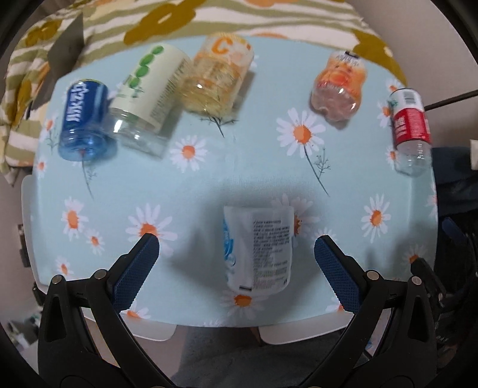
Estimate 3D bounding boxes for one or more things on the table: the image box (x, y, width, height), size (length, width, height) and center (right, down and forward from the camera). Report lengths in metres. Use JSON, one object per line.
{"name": "green white bottle", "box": [104, 43, 87, 113], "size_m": [0.106, 0.049, 0.062], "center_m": [-0.087, -0.096, 0.157]}
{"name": "orange drink bottle", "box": [181, 33, 73, 85], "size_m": [0.080, 0.051, 0.060], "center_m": [-0.020, -0.120, 0.161]}

